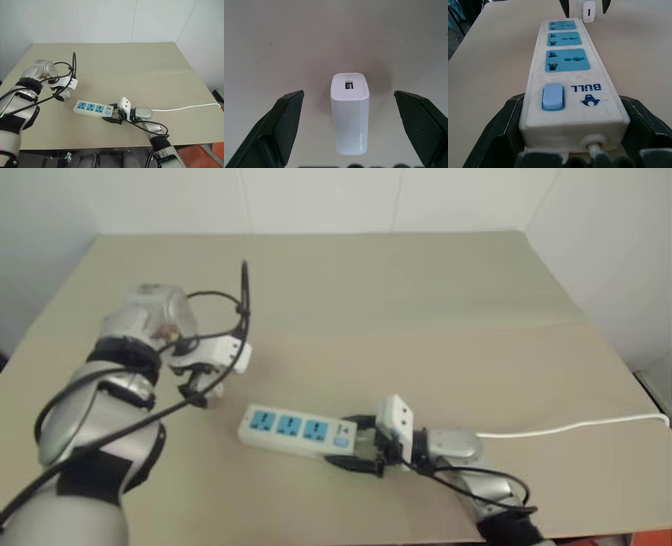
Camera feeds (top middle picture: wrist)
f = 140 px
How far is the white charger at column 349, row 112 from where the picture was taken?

89 mm.

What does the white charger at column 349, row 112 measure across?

25 mm.

